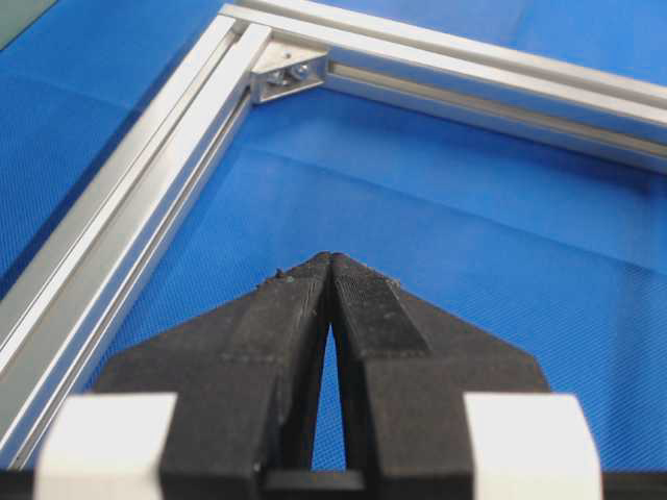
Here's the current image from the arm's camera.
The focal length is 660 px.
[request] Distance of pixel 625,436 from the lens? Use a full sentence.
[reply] The z-distance from the camera to pixel 625,436 is 236 millimeters.
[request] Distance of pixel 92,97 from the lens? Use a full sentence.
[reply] The z-distance from the camera to pixel 92,97 is 330 millimeters.
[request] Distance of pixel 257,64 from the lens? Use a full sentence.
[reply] The z-distance from the camera to pixel 257,64 is 322 millimeters.
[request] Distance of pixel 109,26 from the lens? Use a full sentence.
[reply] The z-distance from the camera to pixel 109,26 is 367 millimeters.
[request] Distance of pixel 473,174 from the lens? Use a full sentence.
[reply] The z-distance from the camera to pixel 473,174 is 312 millimeters.
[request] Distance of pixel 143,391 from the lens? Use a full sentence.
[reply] The z-distance from the camera to pixel 143,391 is 72 millimeters.
